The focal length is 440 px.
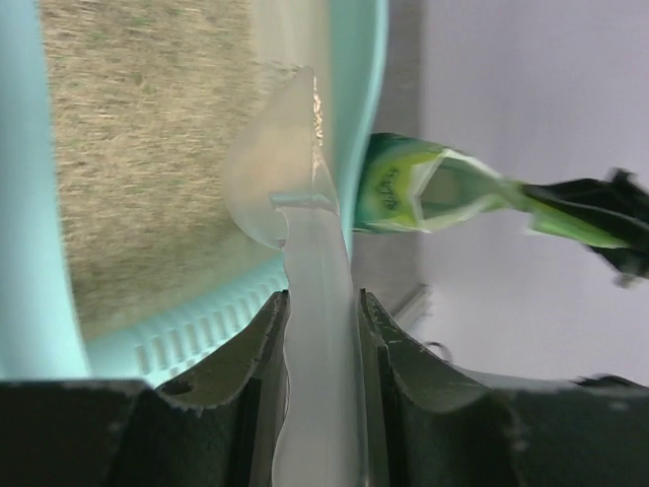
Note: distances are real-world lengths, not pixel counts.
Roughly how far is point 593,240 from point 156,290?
0.403 meters

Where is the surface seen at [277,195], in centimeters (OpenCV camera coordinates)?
(-1.7, -1.7, 15.9)

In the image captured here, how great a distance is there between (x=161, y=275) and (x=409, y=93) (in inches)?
22.35

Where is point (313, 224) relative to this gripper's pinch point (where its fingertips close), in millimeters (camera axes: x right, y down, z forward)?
(-4, -25, 1)

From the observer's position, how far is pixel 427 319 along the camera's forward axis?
103.5 cm

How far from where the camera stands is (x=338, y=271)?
139 millimetres

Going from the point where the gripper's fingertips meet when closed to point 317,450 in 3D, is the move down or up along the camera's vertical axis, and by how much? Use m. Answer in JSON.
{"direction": "down", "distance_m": 0.031}

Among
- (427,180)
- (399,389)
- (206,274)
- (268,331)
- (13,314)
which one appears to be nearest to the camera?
(399,389)

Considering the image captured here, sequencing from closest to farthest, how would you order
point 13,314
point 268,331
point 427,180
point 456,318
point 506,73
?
1. point 268,331
2. point 13,314
3. point 427,180
4. point 506,73
5. point 456,318

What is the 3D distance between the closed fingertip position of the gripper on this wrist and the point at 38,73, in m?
0.133

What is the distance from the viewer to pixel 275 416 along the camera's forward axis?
93mm

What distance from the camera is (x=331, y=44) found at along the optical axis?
1.270 ft

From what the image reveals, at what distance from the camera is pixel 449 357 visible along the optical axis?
1045 millimetres

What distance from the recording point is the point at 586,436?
0.101ft

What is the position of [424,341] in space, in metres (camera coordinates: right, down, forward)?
(0.239, 0.234, 1.040)

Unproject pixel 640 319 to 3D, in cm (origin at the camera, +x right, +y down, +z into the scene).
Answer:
(58.3, 14.0, 79.2)

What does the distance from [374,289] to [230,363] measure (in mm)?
701

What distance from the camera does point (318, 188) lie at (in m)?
0.156

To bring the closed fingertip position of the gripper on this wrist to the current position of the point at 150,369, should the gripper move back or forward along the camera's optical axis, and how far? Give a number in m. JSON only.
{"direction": "forward", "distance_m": 0.131}

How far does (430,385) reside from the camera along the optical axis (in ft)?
0.237

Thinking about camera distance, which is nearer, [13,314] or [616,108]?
[13,314]

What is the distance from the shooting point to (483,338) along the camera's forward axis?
0.979m

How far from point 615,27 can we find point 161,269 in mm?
765

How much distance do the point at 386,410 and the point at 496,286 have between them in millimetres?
922

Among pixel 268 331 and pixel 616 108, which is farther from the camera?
pixel 616 108

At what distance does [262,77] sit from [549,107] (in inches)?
22.26

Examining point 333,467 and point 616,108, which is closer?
point 333,467
